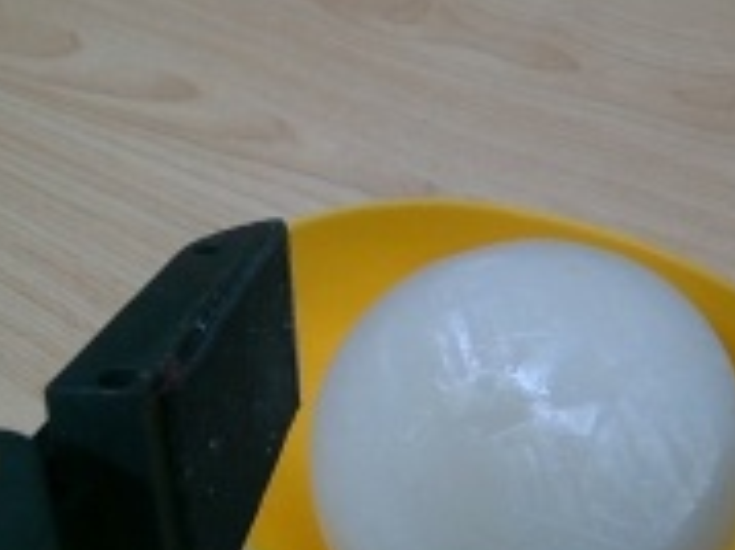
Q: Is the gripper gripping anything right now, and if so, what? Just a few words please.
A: Nothing visibly gripped
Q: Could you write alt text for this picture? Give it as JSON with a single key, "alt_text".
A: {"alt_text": "A shiny white round object in a yellow dish on a pale wood-grain surface, with a black gripper jaw at the left."}
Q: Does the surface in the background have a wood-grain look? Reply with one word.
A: Yes
Q: The white ball seen at x=531, y=453 and point x=55, y=80: how much farther off is the second one (cm)?
A: 16.9
